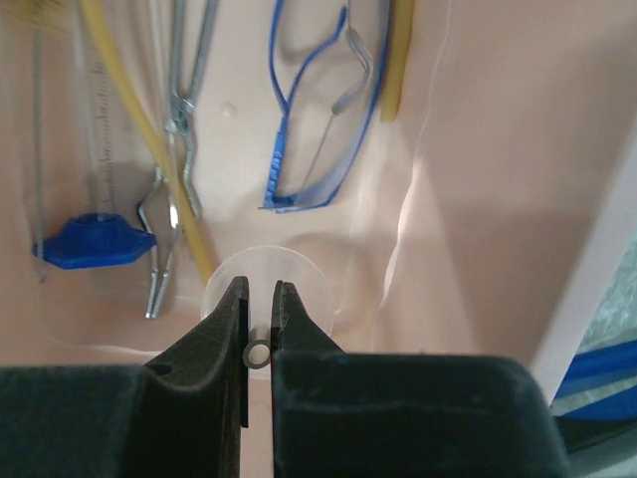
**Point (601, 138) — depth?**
approximately 96 mm

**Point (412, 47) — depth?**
approximately 201 mm

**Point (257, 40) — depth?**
approximately 205 mm

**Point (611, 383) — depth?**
approximately 286 mm

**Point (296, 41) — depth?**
approximately 206 mm

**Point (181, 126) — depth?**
approximately 218 mm

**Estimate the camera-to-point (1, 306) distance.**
approximately 186 mm

